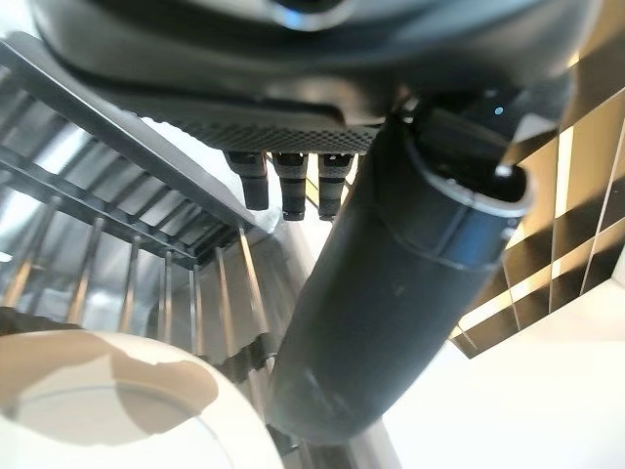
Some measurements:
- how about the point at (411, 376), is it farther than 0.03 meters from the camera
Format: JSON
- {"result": true}
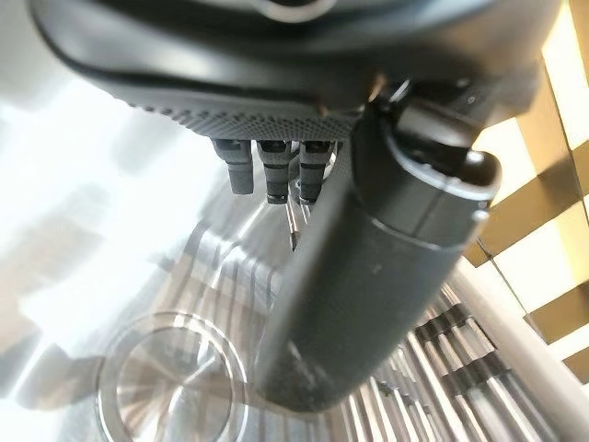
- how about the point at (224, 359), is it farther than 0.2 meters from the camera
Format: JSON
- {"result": true}
